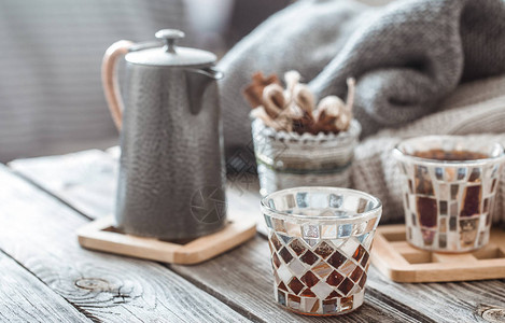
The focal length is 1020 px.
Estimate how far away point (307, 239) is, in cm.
78.8
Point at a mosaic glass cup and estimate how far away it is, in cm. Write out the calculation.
Position in the image: (320, 247)
Opposite edges: (318, 314), (322, 187)
Span in pixels = √((322 − 318)² + (314 − 187)²) = 127 px
Physical span ≈ 9.9 cm
Depth = focal length × physical span ÷ span in pixels = 1020 × 9.9 ÷ 127 = 79.5 cm
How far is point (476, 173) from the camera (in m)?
0.869
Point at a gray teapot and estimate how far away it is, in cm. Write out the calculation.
Position in the image: (167, 139)
Opposite edges: (156, 33), (178, 238)
Span in pixels = √((178 − 156)² + (238 − 33)²) = 206 px
Physical span ≈ 18.6 cm
Depth = focal length × physical span ÷ span in pixels = 1020 × 18.6 ÷ 206 = 92.1 cm
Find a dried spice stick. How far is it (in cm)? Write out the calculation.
Position in the image: (258, 88)
Opposite edges: (248, 101), (271, 74)
Span in pixels = √((271 − 248)² + (101 − 74)²) = 35 px
Physical span ≈ 3.6 cm
Depth = focal length × physical span ÷ span in pixels = 1020 × 3.6 ÷ 35 = 104.9 cm
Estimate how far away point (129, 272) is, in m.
0.887
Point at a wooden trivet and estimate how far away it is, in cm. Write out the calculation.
Position in the image: (166, 250)
Opposite edges: (80, 241), (254, 233)
Span in pixels = √((254 − 80)² + (241 − 233)²) = 174 px
Physical span ≈ 15.9 cm
Depth = focal length × physical span ÷ span in pixels = 1020 × 15.9 ÷ 174 = 93.2 cm
